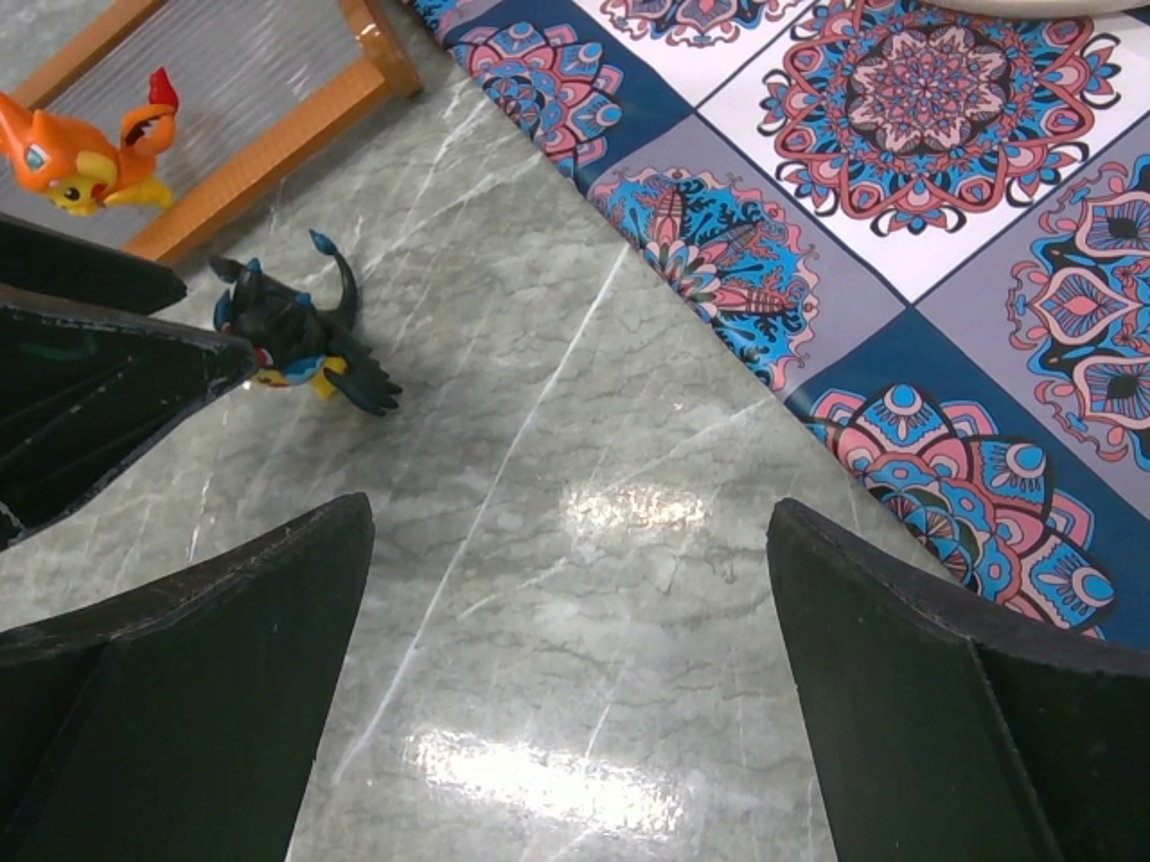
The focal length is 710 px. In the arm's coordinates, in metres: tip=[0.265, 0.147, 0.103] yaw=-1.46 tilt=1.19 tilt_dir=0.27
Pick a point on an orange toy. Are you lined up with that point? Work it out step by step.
Orange toy: pixel (61, 157)
Where the gripper would land if it went straight down: (679, 559)
Offset right in the image: about -0.238 m
Offset up in the image: about 0.165 m
Image right, in the arm's axes = (cos(yaw), sin(yaw)) = (cos(-1.46), sin(-1.46)) = (0.111, -0.994)
Image up, in the arm's axes = (-sin(yaw), cos(yaw)) = (0.994, 0.111)
Move = offset right * image right + offset up * image up = -0.238 * (0.111, -0.994) + 0.165 * (0.994, 0.111) = (0.138, 0.255) m
Target = tip + move = (0.265, 0.147) + (0.138, 0.255) = (0.403, 0.402) m
Length of the move = sqrt(0.138^2 + 0.255^2) = 0.290 m
Lined up (within 0.02 m)? 0.290 >= 0.02, so no
